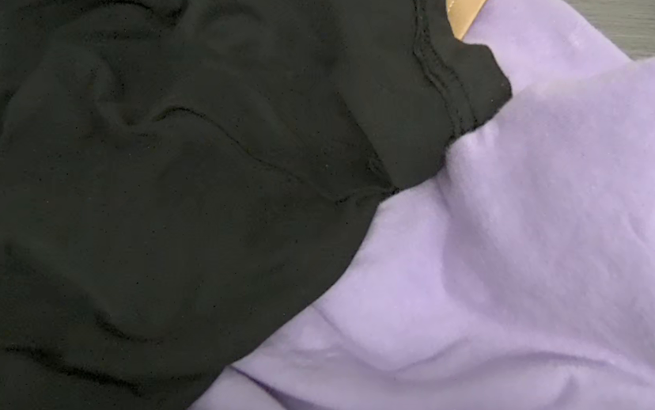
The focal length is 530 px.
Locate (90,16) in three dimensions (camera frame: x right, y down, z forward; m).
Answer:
(-0.079, -0.061, 0.198)

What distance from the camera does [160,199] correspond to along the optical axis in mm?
179

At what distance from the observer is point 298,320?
183mm

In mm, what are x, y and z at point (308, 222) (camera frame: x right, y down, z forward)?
(-5, 6, 183)

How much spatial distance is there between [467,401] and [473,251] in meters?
0.04

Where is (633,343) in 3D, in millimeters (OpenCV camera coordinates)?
(82, 35, 131)

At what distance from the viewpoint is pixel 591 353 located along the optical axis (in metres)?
0.14

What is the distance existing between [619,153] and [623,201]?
1.2 centimetres

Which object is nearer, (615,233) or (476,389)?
(615,233)

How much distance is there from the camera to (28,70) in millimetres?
194

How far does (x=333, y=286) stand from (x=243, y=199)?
4.0cm

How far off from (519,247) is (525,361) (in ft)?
0.11

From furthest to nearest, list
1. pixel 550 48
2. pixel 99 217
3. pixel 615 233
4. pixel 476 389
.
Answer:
1. pixel 550 48
2. pixel 99 217
3. pixel 476 389
4. pixel 615 233

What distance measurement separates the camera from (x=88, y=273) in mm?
172

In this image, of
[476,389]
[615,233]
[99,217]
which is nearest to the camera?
[615,233]

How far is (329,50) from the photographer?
7.57 inches

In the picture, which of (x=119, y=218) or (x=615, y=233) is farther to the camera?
(x=119, y=218)

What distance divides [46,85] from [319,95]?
0.288 feet

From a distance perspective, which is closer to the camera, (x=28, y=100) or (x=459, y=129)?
(x=459, y=129)

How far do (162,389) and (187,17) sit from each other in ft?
0.39

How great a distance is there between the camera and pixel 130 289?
0.563ft

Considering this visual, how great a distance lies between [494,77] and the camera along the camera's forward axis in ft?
0.55

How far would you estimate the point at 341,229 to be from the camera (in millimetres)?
183
